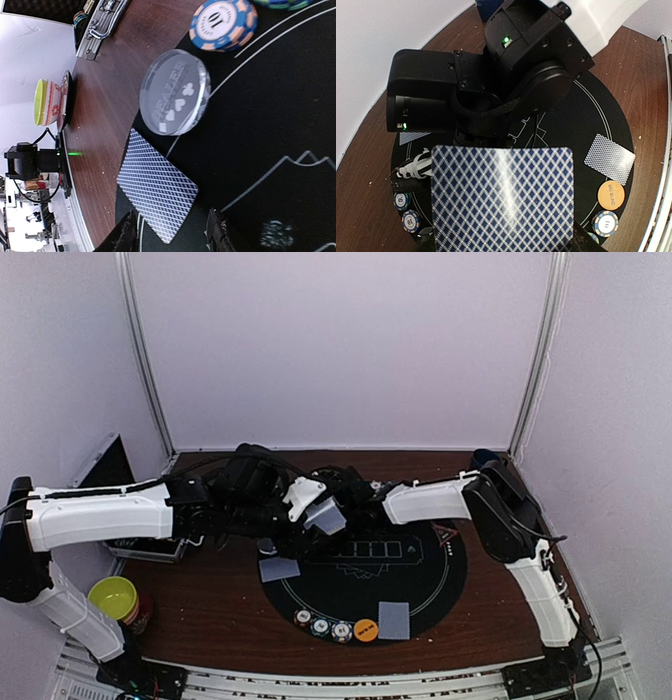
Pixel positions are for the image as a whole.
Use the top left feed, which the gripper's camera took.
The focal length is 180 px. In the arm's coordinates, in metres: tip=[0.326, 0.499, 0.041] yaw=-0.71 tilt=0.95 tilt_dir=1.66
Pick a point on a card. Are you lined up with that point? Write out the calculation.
Card: pixel (157, 184)
Spot straight below the gripper: (194, 212)
Error right in the picture ≈ -0.035 m
Error up in the picture ≈ 0.016 m
Picture right, in the arm's axes = (cos(yaw), sin(yaw)) = (cos(-0.71), sin(-0.71)) = (0.758, -0.652)
Picture up, in the arm's axes = (-sin(yaw), cos(yaw)) = (0.652, 0.758)
Move = error right × picture right + error up × picture up = -0.035 × (0.758, -0.652) + 0.016 × (0.652, 0.758) = (-0.016, 0.035) m
New position = tip + move = (0.326, 0.499) + (-0.016, 0.035) = (0.310, 0.534) m
Distance to move = √((-0.016)² + 0.035²) = 0.038 m
Lined up (within 0.02 m)? 0.038 ≥ 0.02, so no
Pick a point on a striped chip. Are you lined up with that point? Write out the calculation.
Striped chip: pixel (223, 24)
Spot straight below the gripper: (194, 212)
Error right in the picture ≈ 0.039 m
Error up in the picture ≈ 0.108 m
Picture right, in the arm's axes = (cos(yaw), sin(yaw)) = (cos(-0.71), sin(-0.71)) = (0.758, -0.652)
Picture up, in the arm's axes = (-sin(yaw), cos(yaw)) = (0.652, 0.758)
Move = error right × picture right + error up × picture up = 0.039 × (0.758, -0.652) + 0.108 × (0.652, 0.758) = (0.100, 0.056) m
New position = tip + move = (0.326, 0.499) + (0.100, 0.056) = (0.426, 0.555) m
Distance to move = √(0.100² + 0.056²) = 0.115 m
Lined up (within 0.02 m)? 0.115 ≥ 0.02, so no
